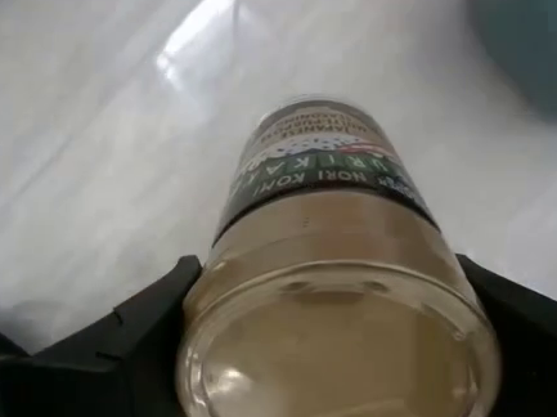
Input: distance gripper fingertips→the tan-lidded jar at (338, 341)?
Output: ~1.5 inches
